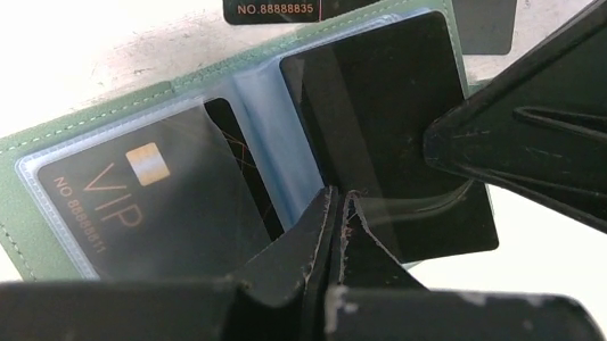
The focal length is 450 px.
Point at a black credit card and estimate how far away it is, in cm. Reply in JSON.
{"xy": [369, 91], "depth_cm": 14.1}
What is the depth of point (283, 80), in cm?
14.1
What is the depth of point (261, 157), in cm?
14.7
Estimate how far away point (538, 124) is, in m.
0.116
